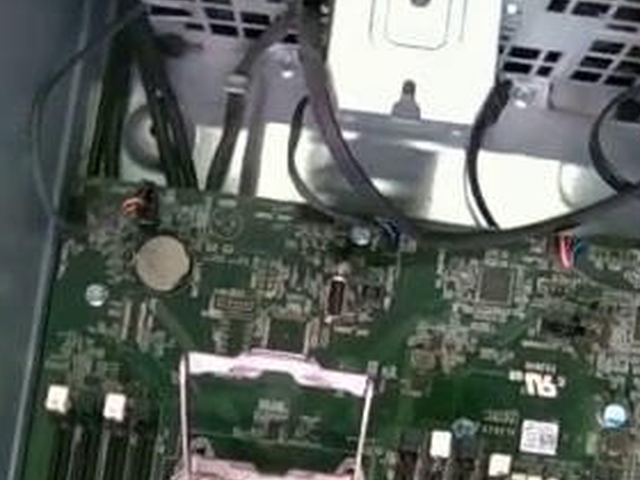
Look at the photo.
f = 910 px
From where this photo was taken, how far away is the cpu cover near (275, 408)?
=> That's 32.8 centimetres.
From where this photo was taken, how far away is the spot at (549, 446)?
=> That's 32.4 centimetres.
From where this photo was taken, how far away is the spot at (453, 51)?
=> That's 26.8 centimetres.
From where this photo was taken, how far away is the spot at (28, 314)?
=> That's 32.2 centimetres.
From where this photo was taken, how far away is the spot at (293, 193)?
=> That's 35.8 centimetres.
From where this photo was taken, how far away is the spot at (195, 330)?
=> That's 33.4 centimetres.
